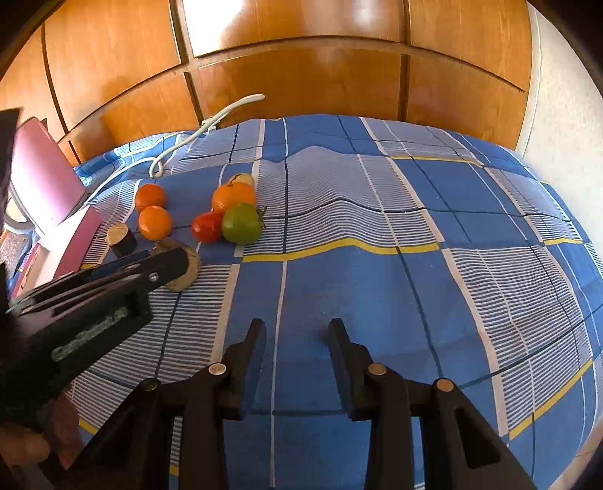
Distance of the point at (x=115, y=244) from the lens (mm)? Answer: 176 millimeters
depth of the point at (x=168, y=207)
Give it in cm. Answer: 23.4 centimeters
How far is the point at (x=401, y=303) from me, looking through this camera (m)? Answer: 0.139 meters
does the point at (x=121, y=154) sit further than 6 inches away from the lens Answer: Yep
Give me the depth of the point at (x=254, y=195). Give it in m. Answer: 0.199 meters
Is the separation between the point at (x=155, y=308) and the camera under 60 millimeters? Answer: Nope
